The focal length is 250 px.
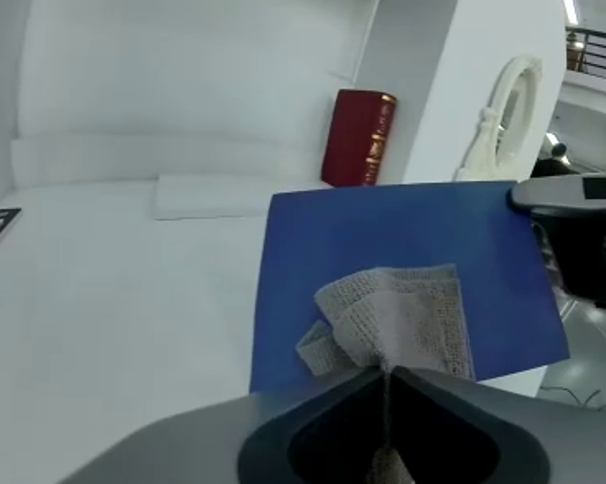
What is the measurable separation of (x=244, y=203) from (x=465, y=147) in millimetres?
987

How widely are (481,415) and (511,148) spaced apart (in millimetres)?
1650

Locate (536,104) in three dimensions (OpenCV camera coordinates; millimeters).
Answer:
(1282, -841, 912)

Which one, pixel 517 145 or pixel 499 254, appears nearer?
pixel 499 254

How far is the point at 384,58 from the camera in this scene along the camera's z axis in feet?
1.49

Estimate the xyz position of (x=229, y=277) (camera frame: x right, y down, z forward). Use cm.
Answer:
(-7.0, 3.3, 24.3)

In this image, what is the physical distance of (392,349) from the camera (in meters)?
0.10

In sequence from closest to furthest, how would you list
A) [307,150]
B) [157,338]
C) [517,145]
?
[157,338]
[307,150]
[517,145]

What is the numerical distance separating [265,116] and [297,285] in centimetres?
47.8

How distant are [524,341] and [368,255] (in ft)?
0.39

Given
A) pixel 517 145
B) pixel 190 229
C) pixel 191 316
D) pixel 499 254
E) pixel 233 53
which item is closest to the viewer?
pixel 499 254

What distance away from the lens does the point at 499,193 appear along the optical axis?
15.5 cm

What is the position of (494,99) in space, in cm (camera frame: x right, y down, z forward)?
(79.5, -65.3, 78.3)

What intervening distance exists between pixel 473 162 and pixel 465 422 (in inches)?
45.34

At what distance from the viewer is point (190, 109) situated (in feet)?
1.51

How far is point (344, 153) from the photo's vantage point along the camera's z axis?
0.53 m

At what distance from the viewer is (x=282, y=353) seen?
14.9cm

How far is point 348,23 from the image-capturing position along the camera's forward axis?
475mm

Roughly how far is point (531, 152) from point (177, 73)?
195.9 cm

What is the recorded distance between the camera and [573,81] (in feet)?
5.34

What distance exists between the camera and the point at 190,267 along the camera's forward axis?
24.8 centimetres

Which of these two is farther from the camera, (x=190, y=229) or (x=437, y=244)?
(x=190, y=229)
